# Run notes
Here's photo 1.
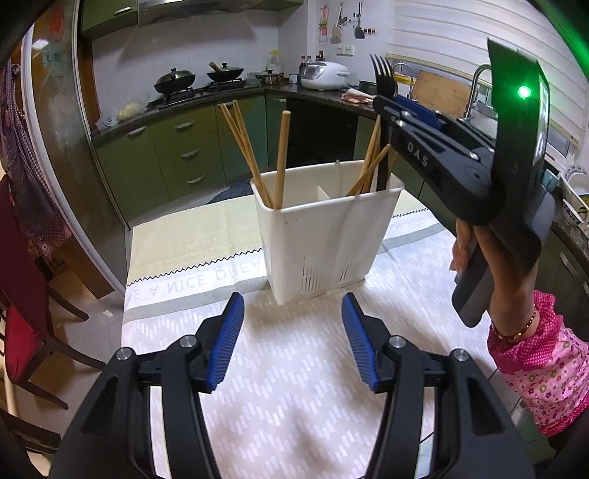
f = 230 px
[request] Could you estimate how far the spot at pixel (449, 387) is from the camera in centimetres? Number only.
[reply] 4.9
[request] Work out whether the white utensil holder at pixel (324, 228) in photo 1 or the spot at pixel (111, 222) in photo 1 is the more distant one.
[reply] spot at pixel (111, 222) in photo 1
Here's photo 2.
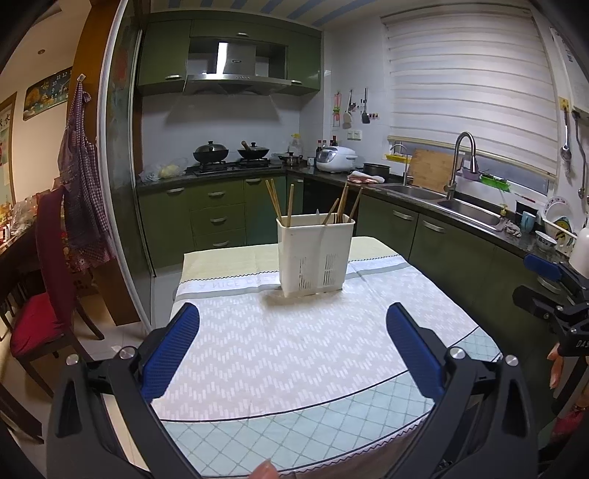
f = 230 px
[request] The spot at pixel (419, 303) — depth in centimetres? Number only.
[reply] 42.2
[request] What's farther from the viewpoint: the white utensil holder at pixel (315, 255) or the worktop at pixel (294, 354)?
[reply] white utensil holder
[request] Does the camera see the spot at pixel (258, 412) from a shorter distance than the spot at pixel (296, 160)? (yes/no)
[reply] yes
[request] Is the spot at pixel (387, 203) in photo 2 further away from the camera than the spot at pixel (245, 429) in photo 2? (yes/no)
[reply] yes
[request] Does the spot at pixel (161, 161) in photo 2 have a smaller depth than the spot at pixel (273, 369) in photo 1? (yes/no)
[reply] no
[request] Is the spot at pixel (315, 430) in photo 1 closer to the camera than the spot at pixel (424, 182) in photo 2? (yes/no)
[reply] yes
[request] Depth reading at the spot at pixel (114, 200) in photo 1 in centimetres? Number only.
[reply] 121.5
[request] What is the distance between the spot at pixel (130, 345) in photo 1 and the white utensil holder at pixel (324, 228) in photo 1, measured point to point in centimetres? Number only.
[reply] 29.0
